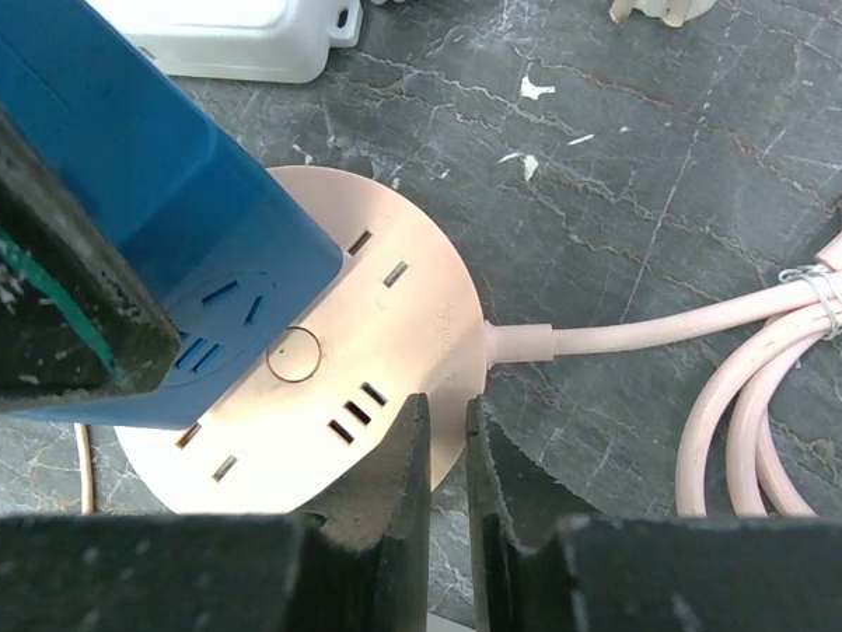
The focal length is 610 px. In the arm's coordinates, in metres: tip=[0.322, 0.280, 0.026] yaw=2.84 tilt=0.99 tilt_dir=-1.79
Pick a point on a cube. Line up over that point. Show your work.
Cube: pixel (133, 182)
Going straight down, the gripper lands at: (452, 406)
Offset right in the picture ≈ -0.037 m
Offset up in the picture ≈ 0.034 m
Picture right, in the arm's axes = (cos(yaw), sin(yaw)) = (cos(2.84), sin(2.84)) = (-0.955, 0.297)
Picture up, in the arm's axes = (-sin(yaw), cos(yaw)) = (-0.297, -0.955)
Move = offset right × picture right + offset up × picture up = -0.037 × (-0.955, 0.297) + 0.034 × (-0.297, -0.955) = (0.025, -0.043) m
Goal = tip + move = (0.322, 0.280) + (0.025, -0.043) = (0.347, 0.237) m
Length of the move = √(0.025² + (-0.043)²) = 0.050 m
Already lined up (within 0.02 m)? 0.050 ≥ 0.02, so no
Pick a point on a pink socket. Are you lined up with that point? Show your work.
Pink socket: pixel (343, 323)
Going straight down, the gripper lands at: (452, 406)
Offset right in the picture ≈ -0.027 m
Offset up in the picture ≈ 0.021 m
Picture right, in the arm's axes = (cos(yaw), sin(yaw)) = (cos(2.84), sin(2.84)) = (-0.955, 0.297)
Picture up, in the arm's axes = (-sin(yaw), cos(yaw)) = (-0.297, -0.955)
Move = offset right × picture right + offset up × picture up = -0.027 × (-0.955, 0.297) + 0.021 × (-0.297, -0.955) = (0.020, -0.028) m
Goal = tip + move = (0.322, 0.280) + (0.020, -0.028) = (0.342, 0.252) m
Length of the move = √(0.020² + (-0.028)²) = 0.034 m
Lined up (within 0.02 m)? 0.034 ≥ 0.02, so no
